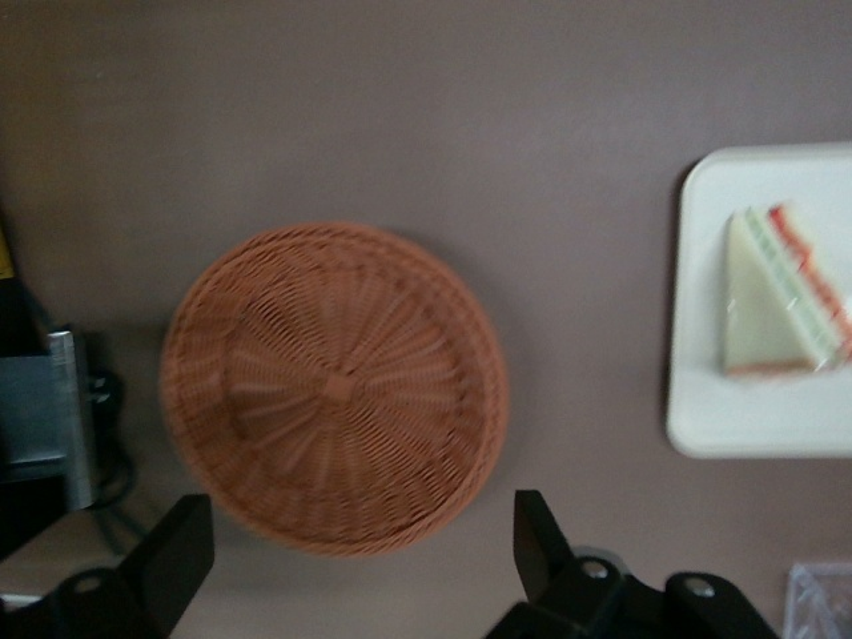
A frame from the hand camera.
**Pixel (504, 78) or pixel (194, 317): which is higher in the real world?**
pixel (194, 317)

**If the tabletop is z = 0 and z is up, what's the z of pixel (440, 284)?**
~57 mm

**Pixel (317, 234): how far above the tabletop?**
~56 mm

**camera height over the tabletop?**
~460 mm

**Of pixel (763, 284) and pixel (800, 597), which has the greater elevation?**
pixel (763, 284)

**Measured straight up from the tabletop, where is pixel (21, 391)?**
~54 mm

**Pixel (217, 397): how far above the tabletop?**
~20 mm

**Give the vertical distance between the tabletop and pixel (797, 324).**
~76 mm

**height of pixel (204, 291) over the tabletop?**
~51 mm

